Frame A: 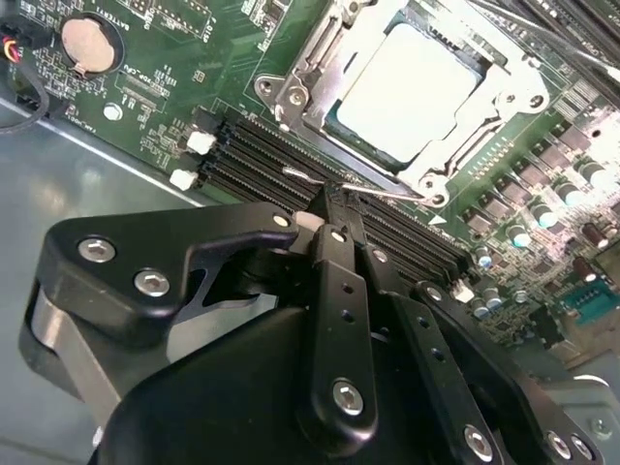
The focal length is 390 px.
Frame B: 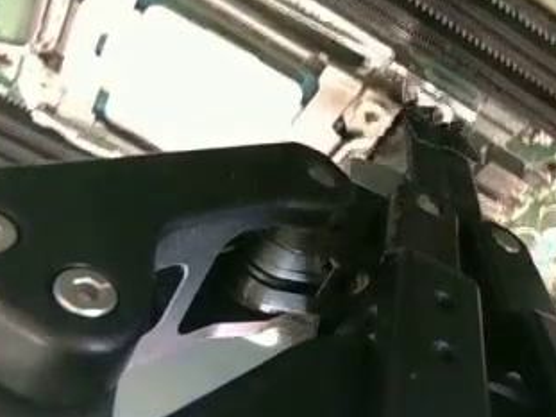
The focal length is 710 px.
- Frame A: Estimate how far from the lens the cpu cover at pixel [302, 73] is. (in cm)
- Approximately 14.9 cm.
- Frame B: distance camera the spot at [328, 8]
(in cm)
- I'd estimate 14.6 cm.
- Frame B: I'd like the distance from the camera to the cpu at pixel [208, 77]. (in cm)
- 16.2 cm, roughly.
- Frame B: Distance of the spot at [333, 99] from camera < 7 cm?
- No.
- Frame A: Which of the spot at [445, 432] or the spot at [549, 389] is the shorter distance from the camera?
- It's the spot at [445, 432].
